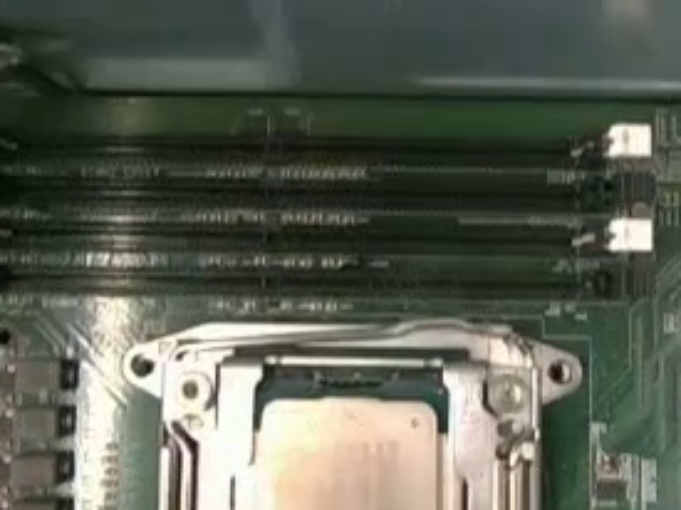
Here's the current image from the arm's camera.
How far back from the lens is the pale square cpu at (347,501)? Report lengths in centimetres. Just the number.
21.0

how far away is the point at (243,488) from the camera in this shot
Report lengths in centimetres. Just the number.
21.3

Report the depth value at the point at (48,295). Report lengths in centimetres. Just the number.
22.6

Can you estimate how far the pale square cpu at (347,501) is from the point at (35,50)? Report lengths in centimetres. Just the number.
11.9

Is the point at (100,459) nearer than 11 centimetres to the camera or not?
No

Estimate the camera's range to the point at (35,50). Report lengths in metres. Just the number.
0.217

